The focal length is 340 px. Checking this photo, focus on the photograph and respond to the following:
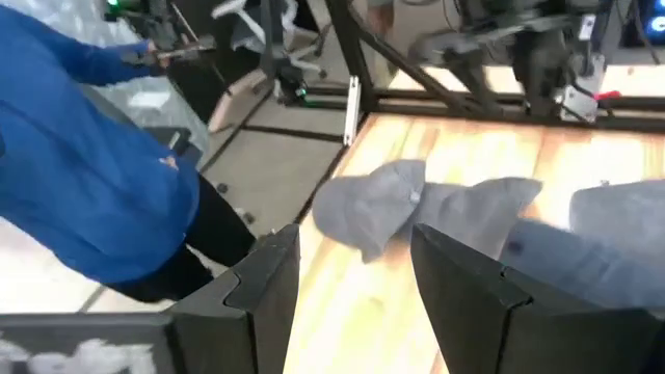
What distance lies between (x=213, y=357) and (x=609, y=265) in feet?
0.784

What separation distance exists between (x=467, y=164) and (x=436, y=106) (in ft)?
0.586

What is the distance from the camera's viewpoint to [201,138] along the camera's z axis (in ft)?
8.421

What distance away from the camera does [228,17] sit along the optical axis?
8.356 ft

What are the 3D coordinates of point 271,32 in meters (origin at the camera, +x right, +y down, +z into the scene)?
(-0.151, -0.383, 0.862)

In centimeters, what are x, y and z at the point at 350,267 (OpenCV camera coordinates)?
(3.4, 14.7, 58.8)

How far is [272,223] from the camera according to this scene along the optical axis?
189.1 centimetres

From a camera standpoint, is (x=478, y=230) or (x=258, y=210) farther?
(x=258, y=210)

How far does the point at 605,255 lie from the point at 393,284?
14.43 inches

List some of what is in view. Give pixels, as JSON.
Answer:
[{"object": "blue sleeve", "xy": [99, 63]}]

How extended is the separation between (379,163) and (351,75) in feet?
0.710

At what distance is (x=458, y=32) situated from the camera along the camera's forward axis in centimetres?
32.9

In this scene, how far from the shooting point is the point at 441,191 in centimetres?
58.2

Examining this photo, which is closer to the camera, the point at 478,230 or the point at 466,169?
the point at 478,230

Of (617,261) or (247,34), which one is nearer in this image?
(617,261)

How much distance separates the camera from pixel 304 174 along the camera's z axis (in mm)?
2072

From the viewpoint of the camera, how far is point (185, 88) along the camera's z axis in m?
2.521

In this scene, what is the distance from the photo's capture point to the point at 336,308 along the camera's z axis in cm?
54.7
